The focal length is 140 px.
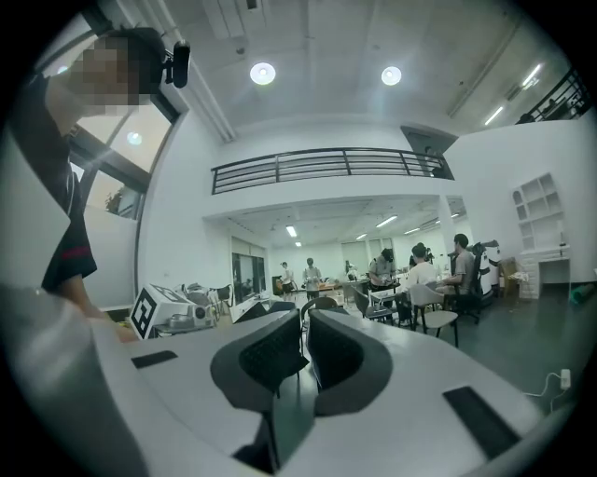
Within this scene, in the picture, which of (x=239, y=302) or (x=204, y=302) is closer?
(x=204, y=302)

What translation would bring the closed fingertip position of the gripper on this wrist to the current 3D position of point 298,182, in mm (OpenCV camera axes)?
(-57, -1277, 2638)

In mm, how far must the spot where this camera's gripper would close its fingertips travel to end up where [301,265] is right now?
6934

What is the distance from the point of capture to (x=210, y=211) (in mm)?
2815

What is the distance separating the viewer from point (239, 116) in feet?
10.13

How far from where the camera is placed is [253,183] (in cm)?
307.5

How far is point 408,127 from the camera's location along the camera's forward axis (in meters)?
3.78

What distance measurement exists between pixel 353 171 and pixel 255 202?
230.4 cm

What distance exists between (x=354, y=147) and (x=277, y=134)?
217.0cm

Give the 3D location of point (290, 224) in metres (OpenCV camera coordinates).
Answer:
(-0.318, -0.514, 4.195)

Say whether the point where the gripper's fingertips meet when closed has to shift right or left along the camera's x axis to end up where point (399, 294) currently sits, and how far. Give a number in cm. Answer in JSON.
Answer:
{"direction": "right", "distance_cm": 162.5}

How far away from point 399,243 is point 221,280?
894.0 centimetres

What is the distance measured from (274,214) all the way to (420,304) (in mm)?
3744

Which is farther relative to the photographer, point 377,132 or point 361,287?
point 361,287

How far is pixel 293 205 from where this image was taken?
2.83 m

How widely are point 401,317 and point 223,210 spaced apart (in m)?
4.00

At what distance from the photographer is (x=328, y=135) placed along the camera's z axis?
3325 millimetres

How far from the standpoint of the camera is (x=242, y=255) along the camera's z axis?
5.24 metres

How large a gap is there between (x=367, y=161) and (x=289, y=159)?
6.262 feet

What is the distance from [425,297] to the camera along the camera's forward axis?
137.4 cm

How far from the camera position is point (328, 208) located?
151.26 inches

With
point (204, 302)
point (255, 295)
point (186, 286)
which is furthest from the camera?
point (255, 295)

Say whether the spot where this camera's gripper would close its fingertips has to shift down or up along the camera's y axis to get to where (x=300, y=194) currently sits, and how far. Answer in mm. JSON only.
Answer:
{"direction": "up", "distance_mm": 1001}

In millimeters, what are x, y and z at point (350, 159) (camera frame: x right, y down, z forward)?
(1183, -1993, 3029)

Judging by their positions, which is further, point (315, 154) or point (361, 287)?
point (361, 287)

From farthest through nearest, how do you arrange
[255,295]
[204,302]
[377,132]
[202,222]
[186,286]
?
[255,295] > [377,132] > [202,222] > [186,286] > [204,302]

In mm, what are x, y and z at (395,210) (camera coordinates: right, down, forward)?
(3191, -1083, 4186)
